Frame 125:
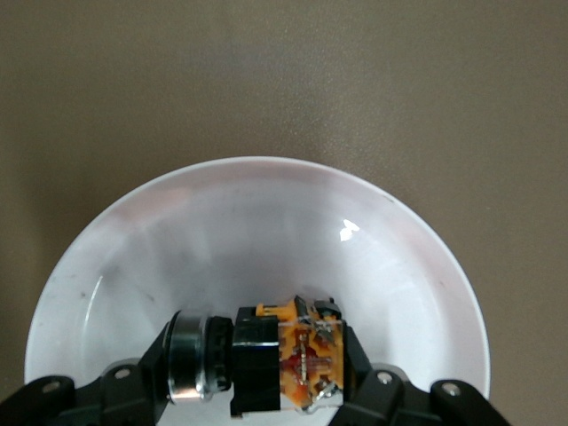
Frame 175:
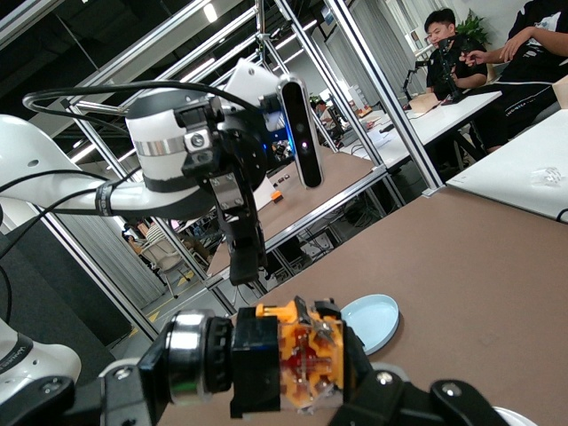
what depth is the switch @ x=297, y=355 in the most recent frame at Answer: 12.5 cm
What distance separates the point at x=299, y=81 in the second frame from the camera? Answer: 28.1 cm
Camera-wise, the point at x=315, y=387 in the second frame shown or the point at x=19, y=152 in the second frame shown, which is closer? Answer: The point at x=315, y=387 in the second frame shown
